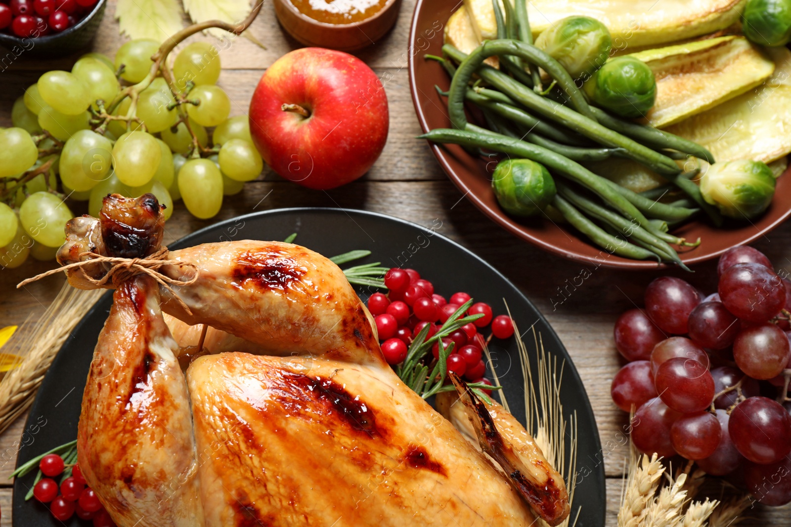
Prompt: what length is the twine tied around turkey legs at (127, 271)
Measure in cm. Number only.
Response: 7.9

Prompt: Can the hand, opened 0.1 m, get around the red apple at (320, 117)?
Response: yep

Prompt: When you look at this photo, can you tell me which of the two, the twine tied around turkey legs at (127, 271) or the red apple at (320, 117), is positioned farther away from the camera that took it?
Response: red apple

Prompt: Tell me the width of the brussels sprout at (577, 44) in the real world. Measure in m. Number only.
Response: 0.033

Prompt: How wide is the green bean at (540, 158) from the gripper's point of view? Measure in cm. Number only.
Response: 0.8

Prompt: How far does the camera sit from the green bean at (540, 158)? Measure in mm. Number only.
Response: 495

